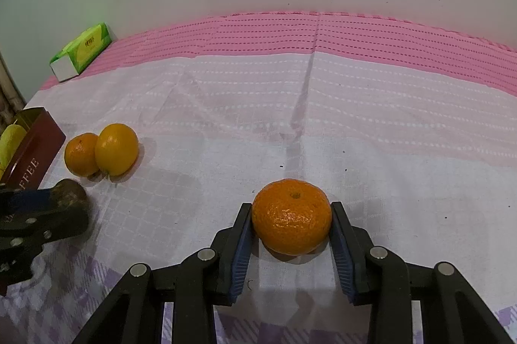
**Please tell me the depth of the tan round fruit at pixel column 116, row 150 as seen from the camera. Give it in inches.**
The camera is 5.3 inches from the tan round fruit at pixel column 116, row 150.

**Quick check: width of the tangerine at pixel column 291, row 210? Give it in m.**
Looks like 0.036 meters.

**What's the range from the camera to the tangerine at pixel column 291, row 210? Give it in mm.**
Looks like 96 millimeters.

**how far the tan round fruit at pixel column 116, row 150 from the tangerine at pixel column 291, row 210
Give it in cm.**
Roughly 13.5 centimeters in a straight line.

